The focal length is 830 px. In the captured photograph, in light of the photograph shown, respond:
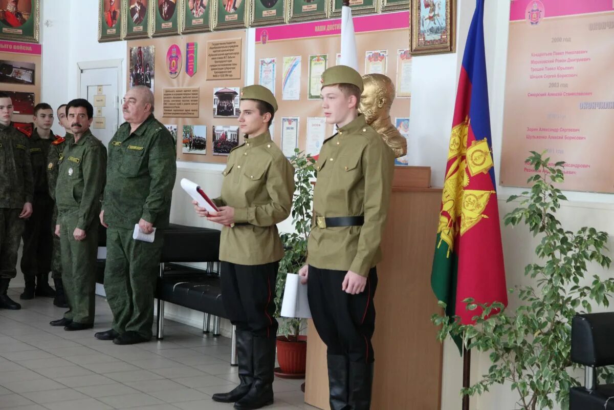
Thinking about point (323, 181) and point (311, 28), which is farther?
point (311, 28)

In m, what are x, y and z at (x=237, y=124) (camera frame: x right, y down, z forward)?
(-0.54, -0.62, 6.43)

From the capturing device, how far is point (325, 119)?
569 cm

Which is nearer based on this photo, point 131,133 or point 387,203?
point 387,203

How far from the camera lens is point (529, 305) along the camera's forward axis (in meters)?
4.02

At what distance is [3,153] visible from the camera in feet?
23.3

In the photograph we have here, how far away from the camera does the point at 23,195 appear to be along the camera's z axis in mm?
7223

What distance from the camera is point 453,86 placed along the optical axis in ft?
14.2

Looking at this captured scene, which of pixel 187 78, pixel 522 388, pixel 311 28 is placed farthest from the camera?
pixel 187 78

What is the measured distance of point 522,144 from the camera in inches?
164

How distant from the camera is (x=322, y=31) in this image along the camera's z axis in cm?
567

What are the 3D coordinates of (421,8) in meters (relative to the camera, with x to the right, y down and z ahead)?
(0.61, -1.05, 4.45)

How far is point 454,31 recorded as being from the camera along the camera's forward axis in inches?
168

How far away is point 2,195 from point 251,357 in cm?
357

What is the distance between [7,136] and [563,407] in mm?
5389

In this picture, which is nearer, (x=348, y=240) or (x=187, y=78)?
(x=348, y=240)

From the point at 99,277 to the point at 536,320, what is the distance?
415cm

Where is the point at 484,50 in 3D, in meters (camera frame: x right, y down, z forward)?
(0.87, -0.76, 4.07)

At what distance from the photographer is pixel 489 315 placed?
3840 millimetres

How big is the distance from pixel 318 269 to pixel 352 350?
0.41 m

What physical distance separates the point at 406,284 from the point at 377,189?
74 centimetres

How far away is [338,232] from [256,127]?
0.95 meters

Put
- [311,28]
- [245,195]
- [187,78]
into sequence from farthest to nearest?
[187,78], [311,28], [245,195]
